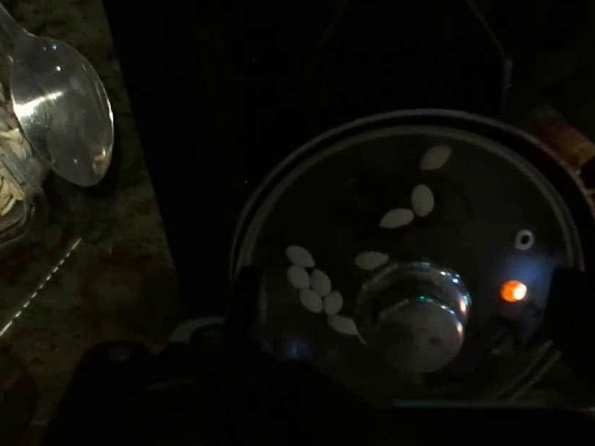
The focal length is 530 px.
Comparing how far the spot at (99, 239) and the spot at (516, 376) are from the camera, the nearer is the spot at (516, 376).
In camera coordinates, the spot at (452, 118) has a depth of 243 millimeters.
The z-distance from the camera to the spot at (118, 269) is 424 millimeters.
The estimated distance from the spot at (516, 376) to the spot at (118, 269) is 301 millimeters.
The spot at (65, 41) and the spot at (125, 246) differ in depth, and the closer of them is the spot at (65, 41).
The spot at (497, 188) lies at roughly 279 millimeters from the camera.
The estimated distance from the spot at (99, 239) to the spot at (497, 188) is 293 millimeters.
